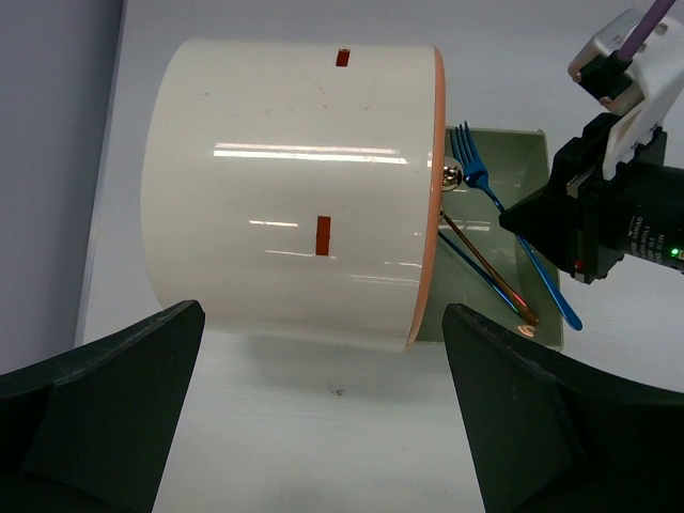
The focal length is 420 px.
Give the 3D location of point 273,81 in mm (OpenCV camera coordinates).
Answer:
(-38, -107, 244)

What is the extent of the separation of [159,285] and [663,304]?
0.506m

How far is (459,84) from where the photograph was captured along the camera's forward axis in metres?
0.517

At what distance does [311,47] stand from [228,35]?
1.140 ft

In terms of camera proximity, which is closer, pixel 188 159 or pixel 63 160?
pixel 188 159

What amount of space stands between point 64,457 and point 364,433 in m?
0.391

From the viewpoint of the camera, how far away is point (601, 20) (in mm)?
533

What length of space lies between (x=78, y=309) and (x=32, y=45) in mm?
296

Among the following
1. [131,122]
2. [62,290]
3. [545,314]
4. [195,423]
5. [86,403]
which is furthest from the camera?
[131,122]

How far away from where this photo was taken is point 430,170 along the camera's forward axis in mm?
223

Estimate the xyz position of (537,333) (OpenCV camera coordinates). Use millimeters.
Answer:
(195, 69, 407)

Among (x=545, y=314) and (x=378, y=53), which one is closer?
(x=378, y=53)

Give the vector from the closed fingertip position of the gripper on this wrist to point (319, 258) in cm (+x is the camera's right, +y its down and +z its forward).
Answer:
(-0.5, -2.0, 7.9)

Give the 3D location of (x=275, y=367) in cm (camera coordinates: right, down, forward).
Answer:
(-6.7, 11.1, 44.8)

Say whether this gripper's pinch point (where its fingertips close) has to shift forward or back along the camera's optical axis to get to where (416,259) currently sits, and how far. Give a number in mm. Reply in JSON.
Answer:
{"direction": "forward", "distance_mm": 79}

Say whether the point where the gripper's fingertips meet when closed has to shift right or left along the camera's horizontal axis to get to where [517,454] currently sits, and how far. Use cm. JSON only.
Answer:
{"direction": "right", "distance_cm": 4.5}

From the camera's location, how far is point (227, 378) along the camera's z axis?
446 mm

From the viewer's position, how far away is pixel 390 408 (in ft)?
1.428

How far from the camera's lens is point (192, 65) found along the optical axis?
0.251 metres

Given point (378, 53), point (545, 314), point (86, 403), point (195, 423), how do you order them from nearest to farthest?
point (86, 403) → point (378, 53) → point (545, 314) → point (195, 423)

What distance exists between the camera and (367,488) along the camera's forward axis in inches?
16.46

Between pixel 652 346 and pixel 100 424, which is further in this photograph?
pixel 652 346

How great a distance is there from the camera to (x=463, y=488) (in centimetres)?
41.6

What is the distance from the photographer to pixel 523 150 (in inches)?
16.98

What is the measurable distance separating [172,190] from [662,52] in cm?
25.8

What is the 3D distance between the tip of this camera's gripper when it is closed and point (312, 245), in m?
0.083

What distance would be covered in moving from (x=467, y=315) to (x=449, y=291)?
33.1cm
